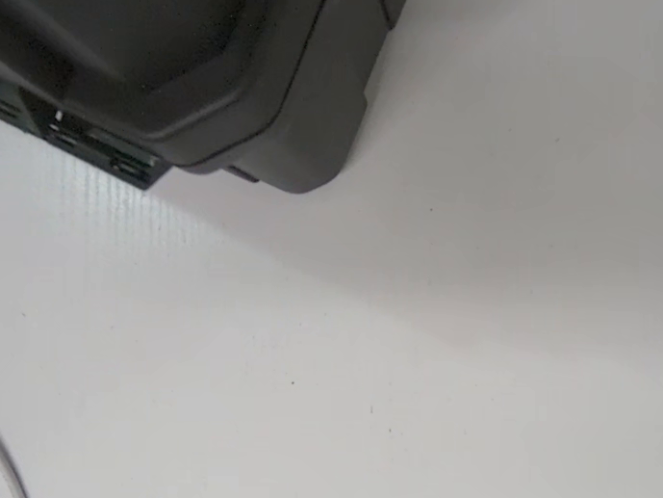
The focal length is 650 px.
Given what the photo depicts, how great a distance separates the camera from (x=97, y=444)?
264 millimetres

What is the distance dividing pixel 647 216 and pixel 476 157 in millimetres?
63

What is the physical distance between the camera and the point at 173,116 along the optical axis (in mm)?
148

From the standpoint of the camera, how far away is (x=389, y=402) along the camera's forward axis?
0.24m

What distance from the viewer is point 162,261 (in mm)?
271

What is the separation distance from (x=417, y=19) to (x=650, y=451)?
0.17 meters

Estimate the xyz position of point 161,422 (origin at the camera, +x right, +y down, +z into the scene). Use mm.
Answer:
(-69, 66, 259)

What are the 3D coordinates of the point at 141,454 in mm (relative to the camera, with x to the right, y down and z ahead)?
(-77, 79, 259)

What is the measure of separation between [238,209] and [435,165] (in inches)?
3.14

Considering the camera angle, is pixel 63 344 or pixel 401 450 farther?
pixel 63 344

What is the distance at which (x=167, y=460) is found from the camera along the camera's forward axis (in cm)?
25.5

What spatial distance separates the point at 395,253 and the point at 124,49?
13.5 cm

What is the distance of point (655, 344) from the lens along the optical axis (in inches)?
8.57

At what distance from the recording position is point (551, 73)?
243mm

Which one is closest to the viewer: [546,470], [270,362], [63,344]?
[546,470]

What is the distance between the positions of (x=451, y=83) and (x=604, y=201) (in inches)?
2.75

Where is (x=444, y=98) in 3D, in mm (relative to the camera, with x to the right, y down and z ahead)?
(43, -51, 252)

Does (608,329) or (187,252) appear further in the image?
(187,252)

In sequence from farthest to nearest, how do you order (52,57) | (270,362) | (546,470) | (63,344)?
1. (63,344)
2. (270,362)
3. (546,470)
4. (52,57)

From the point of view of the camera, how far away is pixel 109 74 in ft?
0.46

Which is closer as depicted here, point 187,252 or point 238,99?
point 238,99

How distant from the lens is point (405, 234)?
247 mm

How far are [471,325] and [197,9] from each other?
14.4 centimetres
